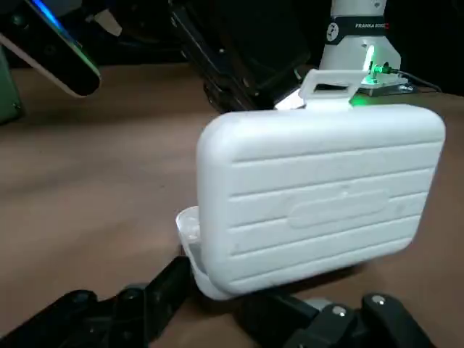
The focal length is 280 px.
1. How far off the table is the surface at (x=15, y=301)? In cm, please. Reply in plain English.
Its height is 0.0 centimeters.
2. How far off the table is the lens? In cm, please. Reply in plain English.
It's 12.8 centimeters up.
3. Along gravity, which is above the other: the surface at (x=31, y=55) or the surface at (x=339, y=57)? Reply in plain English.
The surface at (x=31, y=55) is higher.
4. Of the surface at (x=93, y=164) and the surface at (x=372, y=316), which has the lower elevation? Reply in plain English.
The surface at (x=93, y=164) is lower.
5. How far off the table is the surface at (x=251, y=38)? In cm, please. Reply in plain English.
Its height is 12.4 centimeters.
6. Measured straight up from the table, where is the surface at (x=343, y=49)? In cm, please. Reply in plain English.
Its height is 8.6 centimeters.
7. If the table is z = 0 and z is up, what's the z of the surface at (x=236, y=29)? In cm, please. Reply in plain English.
It's 12.7 centimeters up.
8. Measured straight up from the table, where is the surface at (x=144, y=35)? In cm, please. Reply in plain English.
Its height is 12.3 centimeters.
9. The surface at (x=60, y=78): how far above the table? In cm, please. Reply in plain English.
It's 10.0 centimeters up.
